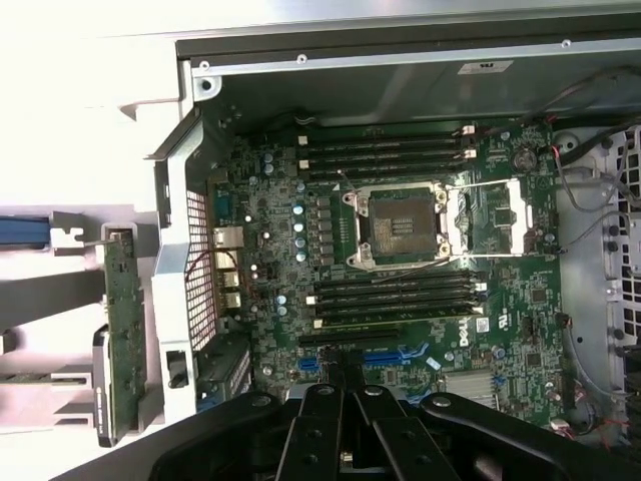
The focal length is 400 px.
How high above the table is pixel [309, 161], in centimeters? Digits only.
2.3

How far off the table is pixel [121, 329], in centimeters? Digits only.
5.8

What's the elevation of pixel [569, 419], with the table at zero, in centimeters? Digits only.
0.0

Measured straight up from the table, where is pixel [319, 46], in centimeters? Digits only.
16.2

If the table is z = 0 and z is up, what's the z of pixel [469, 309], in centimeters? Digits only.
1.8

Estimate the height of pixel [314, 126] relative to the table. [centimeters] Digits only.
2.4

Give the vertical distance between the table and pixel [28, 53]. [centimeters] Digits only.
0.0

